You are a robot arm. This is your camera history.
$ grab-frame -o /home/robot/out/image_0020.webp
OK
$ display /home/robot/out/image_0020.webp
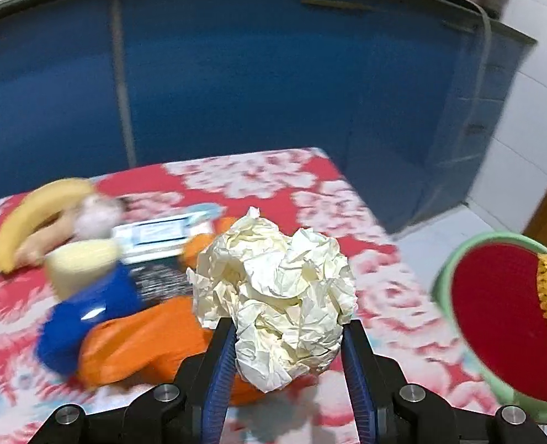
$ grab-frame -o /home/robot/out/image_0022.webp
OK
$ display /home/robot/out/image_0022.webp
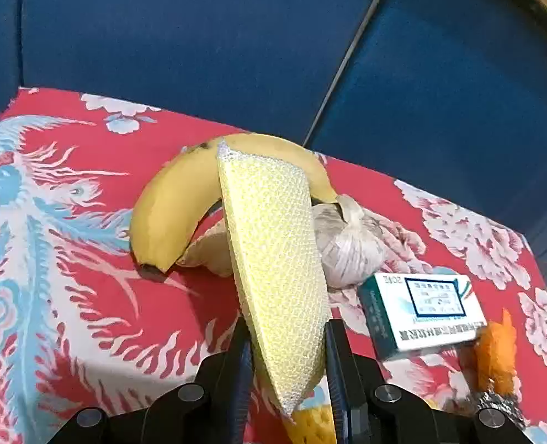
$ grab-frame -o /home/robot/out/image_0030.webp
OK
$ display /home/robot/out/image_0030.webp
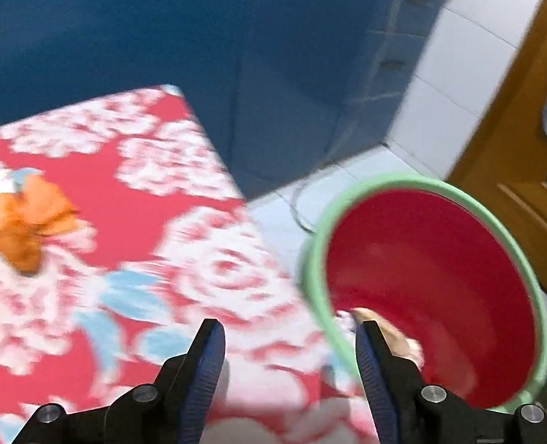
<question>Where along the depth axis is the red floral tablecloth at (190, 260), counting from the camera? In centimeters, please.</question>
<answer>about 21.0 centimeters</answer>
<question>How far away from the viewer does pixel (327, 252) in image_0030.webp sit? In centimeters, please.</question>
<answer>about 28.5 centimeters</answer>
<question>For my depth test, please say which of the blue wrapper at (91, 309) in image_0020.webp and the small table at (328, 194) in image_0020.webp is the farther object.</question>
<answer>the small table</answer>
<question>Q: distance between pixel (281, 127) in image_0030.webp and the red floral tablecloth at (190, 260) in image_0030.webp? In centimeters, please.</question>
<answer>about 69.2 centimeters</answer>
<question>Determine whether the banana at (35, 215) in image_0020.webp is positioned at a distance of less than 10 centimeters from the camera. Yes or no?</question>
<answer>no</answer>
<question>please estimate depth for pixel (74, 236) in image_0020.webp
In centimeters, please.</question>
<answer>about 30.1 centimeters</answer>
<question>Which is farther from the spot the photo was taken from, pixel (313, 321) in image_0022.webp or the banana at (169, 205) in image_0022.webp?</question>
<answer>the banana at (169, 205) in image_0022.webp</answer>
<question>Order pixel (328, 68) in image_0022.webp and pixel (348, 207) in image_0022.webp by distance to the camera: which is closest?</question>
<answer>pixel (348, 207) in image_0022.webp</answer>
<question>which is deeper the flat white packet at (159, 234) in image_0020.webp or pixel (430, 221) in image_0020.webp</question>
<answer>pixel (430, 221) in image_0020.webp</answer>
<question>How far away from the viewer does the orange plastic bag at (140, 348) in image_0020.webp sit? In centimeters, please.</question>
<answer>about 15.9 centimeters</answer>
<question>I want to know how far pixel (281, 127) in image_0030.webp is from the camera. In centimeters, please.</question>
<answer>about 84.6 centimeters</answer>
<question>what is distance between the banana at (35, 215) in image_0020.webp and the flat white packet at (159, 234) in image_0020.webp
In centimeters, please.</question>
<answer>about 15.2 centimeters</answer>
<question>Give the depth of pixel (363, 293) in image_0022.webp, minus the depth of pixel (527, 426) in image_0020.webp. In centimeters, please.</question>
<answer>14.7 centimeters</answer>
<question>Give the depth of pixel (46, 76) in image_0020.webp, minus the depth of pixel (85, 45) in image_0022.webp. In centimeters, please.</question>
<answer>8.0 centimeters</answer>
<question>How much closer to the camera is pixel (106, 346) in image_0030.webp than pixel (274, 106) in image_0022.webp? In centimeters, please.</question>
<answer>23.2 centimeters</answer>
